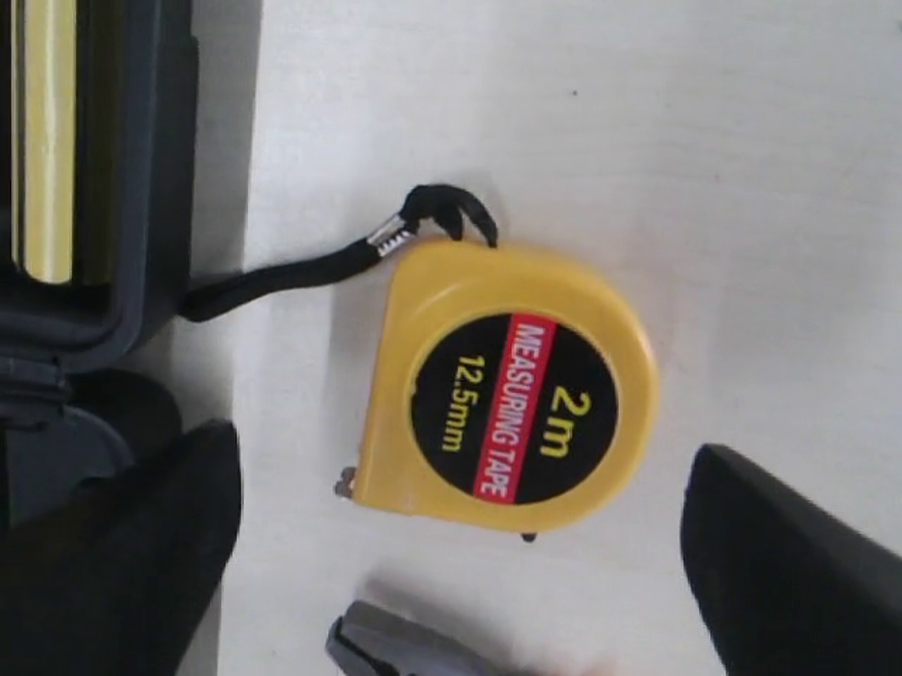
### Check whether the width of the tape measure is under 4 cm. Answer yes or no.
No

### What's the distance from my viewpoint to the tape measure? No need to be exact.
Roughly 14 cm

